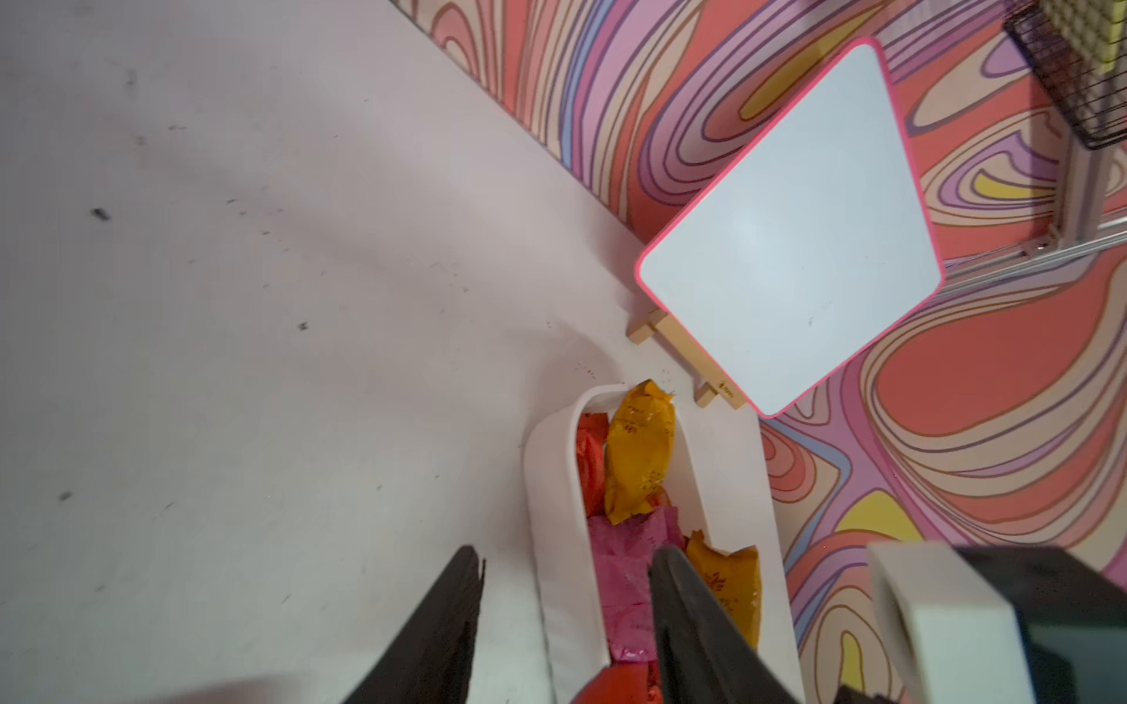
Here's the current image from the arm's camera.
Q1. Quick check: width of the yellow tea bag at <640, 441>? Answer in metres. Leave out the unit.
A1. 0.051

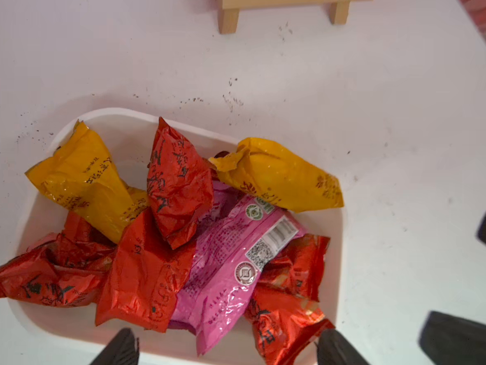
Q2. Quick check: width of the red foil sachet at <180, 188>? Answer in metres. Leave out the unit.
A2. 0.046

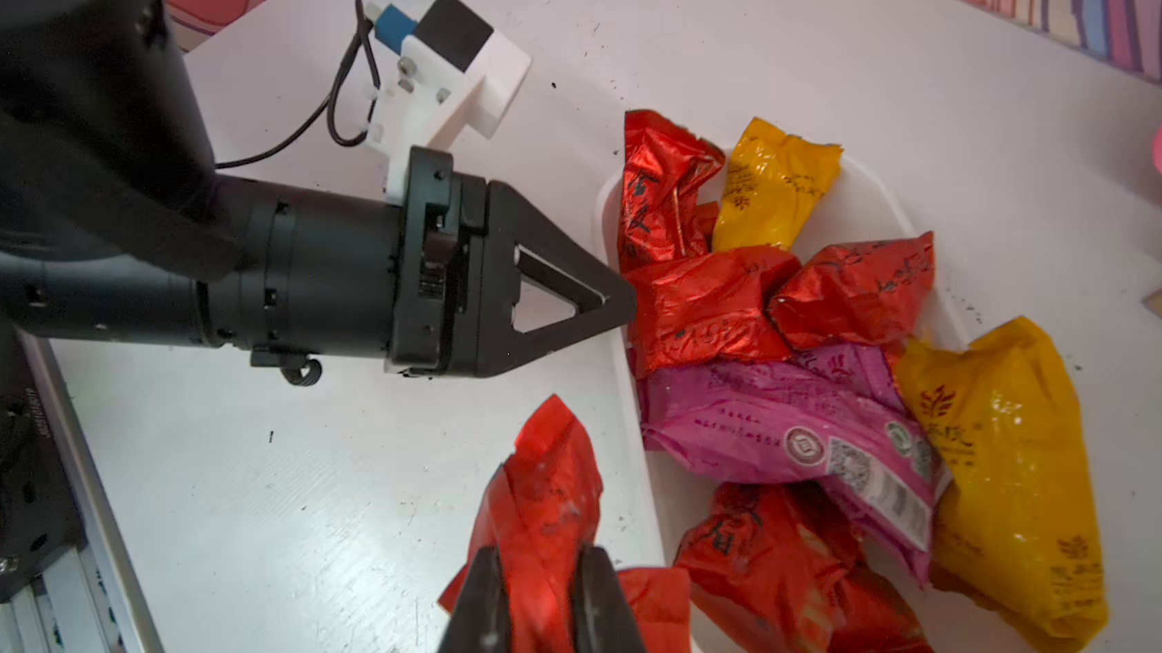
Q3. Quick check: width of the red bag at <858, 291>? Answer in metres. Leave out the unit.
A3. 0.043

